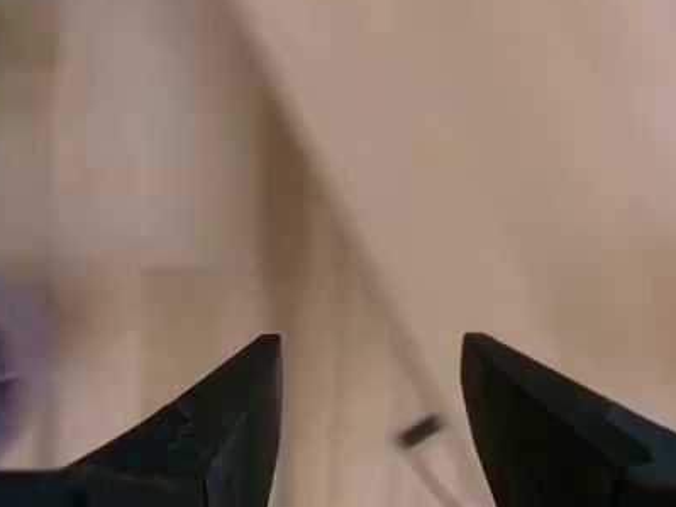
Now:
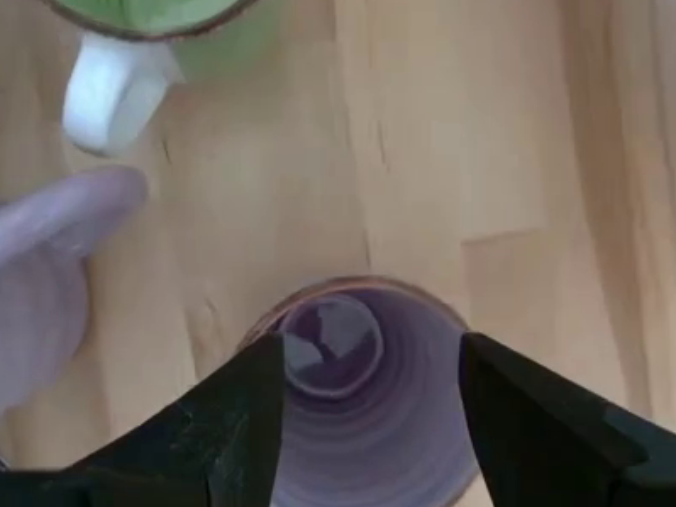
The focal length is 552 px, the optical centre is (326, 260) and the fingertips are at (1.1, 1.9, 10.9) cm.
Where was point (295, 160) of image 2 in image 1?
out of view
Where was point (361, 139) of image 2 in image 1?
[60, 160]
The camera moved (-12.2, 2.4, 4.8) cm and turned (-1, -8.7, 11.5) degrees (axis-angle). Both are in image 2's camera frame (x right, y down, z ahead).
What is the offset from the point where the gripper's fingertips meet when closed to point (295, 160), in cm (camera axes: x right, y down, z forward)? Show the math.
Same point in image 1: out of view, so can't triangulate
Depth: about 26.1 cm
Right of the camera = (x - centre x) * depth / focal length = (295 - 326) * 26.1 / 552 = -1.5 cm
Down from the camera = (y - centre y) * depth / focal length = (160 - 260) * 26.1 / 552 = -4.7 cm
Offset = (right, down, depth) - fingertips = (-1.5, -4.7, 26.1) - (1.1, 1.9, 10.9) = (-2.6, -6.6, 15.2) cm
Would the fingertips close on that exact spot? no
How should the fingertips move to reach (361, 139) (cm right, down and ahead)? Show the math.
Same point in image 1: (60, 160)
Lens distortion: small
Corrected for the turn = (60, 160) rotated by (1, 8.7, -11.5) degrees = (142, 200)
Disparity in x = 142 - 361 = -219 px
Pixels from centre = 142 - 326 = -184 px
Depth = (focal length * move right - pixels from centre * move ahead) / disparity = (552 * (-12.2) - (-184) * 4.8) / (-219) = (-6734.4 - (-883.2)) / (-219) = -5851.2 / (-219) = 26.7 cm
Right of the camera = (x - centre x) * depth / focal length = (361 - 326) * 26.7 / 552 = 1.7 cm
Down from the camera = (y - centre y) * depth / focal length = (139 - 260) * 26.7 / 552 = -5.9 cm
Offset = (right, down, depth) - fingertips = (1.7, -5.9, 26.7) - (1.1, 1.9, 10.9) = (0.6, -7.8, 15.8) cm
Would the fingertips close on that exact spot? no
